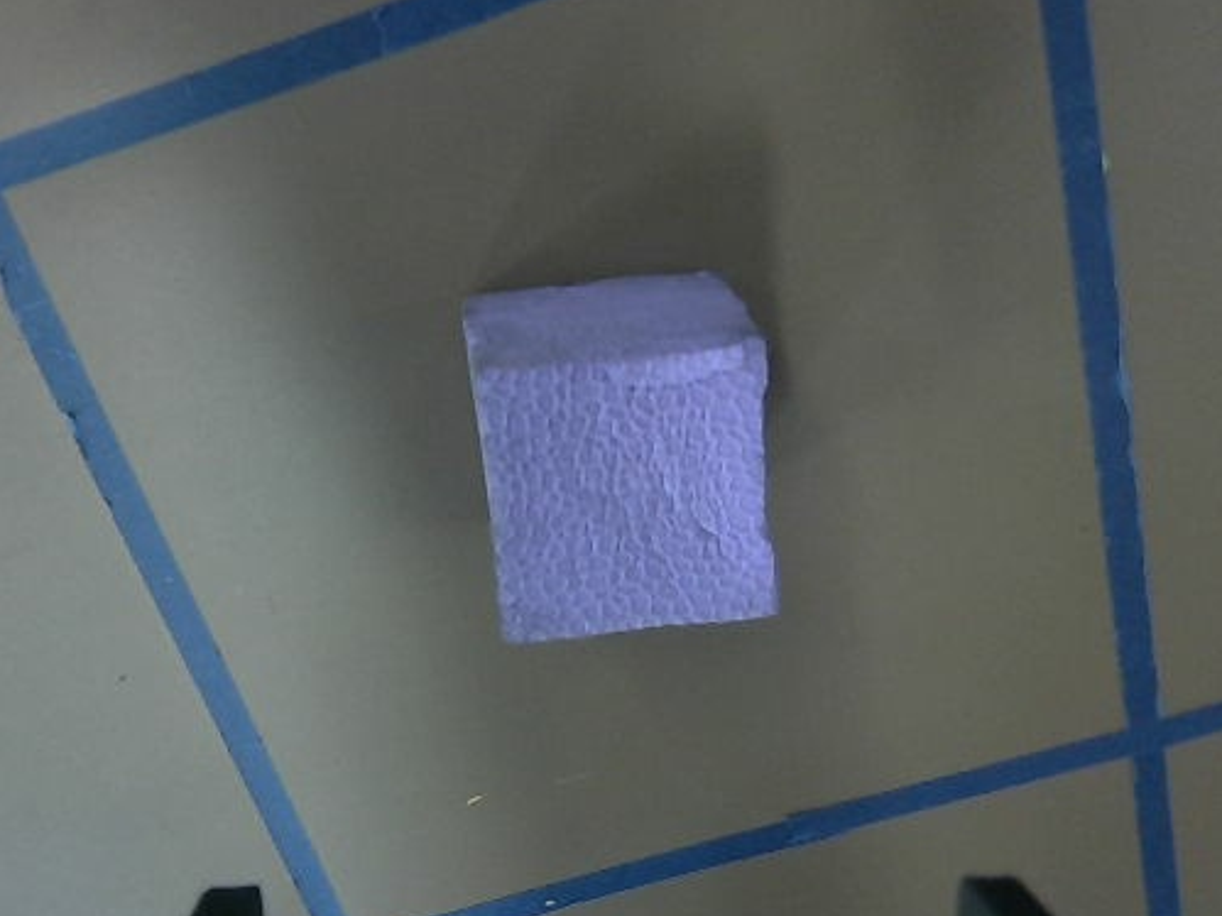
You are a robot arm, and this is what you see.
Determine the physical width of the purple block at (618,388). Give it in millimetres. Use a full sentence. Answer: The purple block at (618,388) measures 52 mm across.
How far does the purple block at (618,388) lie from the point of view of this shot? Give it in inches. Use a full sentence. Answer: In camera coordinates, the purple block at (618,388) has a depth of 8.2 in.
